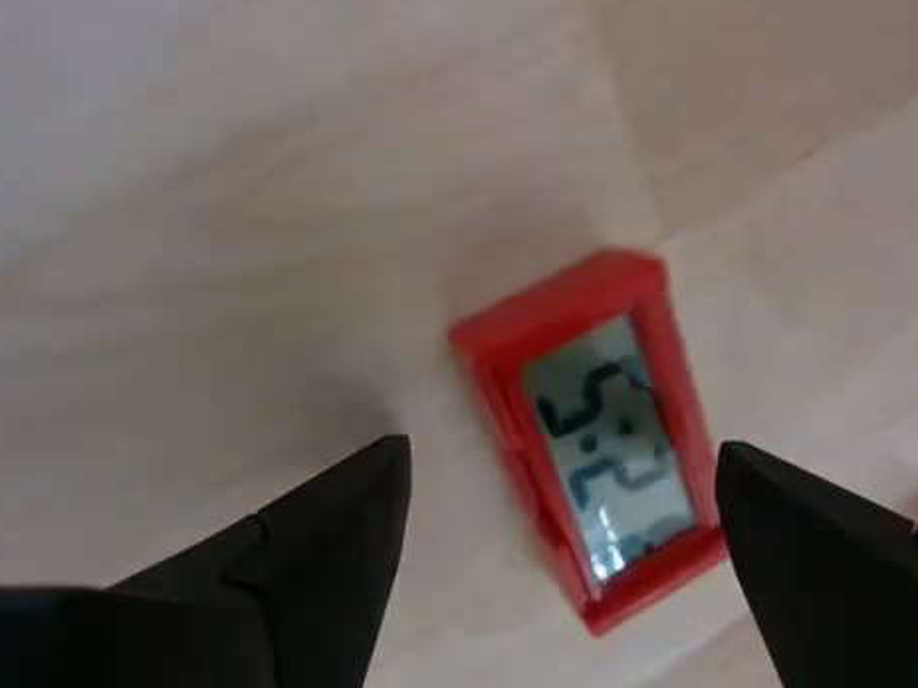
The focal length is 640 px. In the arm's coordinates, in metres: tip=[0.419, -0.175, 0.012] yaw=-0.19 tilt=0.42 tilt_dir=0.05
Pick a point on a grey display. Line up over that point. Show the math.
Grey display: at (599, 466)
Spot straight below the gripper: (557, 463)
Gap right in the picture ~ 0.008 m
Gap up in the picture ~ -0.001 m
Picture right, in the arm's axes = (cos(yaw), sin(yaw)) = (cos(-0.19), sin(-0.19)) = (0.982, -0.189)
Picture up, in the arm's axes = (-sin(yaw), cos(yaw)) = (0.189, 0.982)
Move = gap right * picture right + gap up * picture up = 0.008 * (0.982, -0.189) + (-0.001) * (0.189, 0.982) = (0.008, -0.002) m
New position = tip + move = (0.419, -0.175) + (0.008, -0.002) = (0.427, -0.177) m
Distance to move = sqrt(0.008**2 + (-0.002)**2) = 0.008 m
Already lined up (within 0.02 m)? 0.008 < 0.02, so yes
